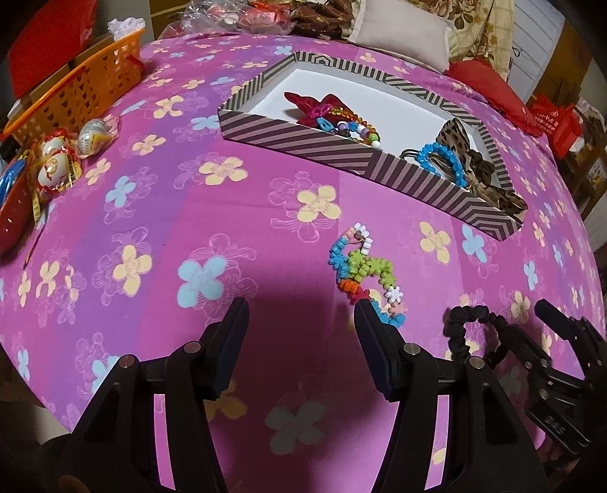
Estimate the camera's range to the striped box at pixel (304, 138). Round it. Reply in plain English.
The striped box at pixel (304, 138) sits about 0.18 m away.
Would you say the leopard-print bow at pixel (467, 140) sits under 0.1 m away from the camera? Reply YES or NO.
NO
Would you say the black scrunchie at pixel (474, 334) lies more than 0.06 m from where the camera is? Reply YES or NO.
YES
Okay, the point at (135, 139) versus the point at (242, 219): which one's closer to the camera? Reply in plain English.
It looks like the point at (242, 219) is nearer.
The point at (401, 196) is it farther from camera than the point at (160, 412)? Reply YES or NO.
YES
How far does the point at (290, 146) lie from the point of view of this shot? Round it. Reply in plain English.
The point at (290, 146) sits about 0.20 m away.
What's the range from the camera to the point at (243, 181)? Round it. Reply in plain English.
Depth: 0.19 m.
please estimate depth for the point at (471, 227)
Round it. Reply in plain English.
That's 0.19 m.
